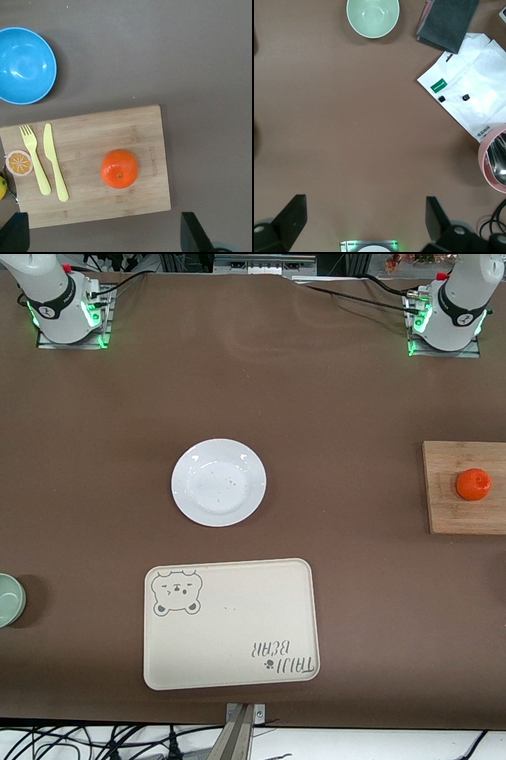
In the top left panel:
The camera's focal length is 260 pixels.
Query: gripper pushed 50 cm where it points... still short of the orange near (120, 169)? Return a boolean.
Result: false
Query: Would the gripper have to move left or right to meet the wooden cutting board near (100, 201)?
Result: left
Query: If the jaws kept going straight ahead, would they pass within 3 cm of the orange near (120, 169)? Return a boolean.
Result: false
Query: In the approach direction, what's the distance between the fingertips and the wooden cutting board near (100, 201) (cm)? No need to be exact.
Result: about 39 cm
